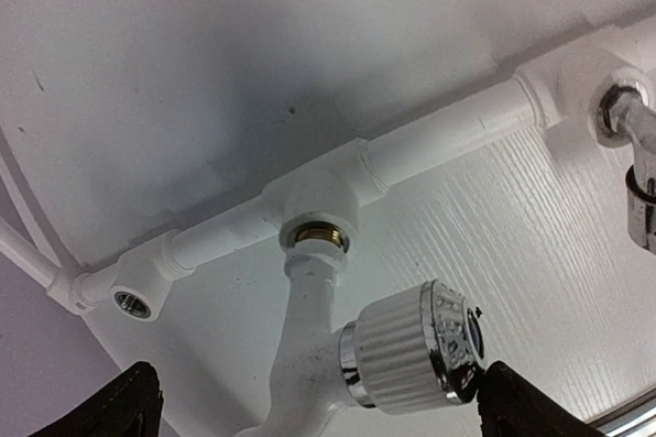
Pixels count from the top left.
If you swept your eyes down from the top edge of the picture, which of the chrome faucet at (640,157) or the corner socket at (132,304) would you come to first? The chrome faucet
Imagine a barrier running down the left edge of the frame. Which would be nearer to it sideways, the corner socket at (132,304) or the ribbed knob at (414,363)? The corner socket
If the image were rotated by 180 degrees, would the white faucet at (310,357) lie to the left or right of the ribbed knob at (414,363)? Right
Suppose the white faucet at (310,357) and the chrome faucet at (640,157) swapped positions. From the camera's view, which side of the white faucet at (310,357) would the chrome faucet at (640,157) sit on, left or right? Left
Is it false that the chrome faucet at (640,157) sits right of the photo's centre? No
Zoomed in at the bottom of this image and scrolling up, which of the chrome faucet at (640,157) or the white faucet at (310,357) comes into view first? The white faucet
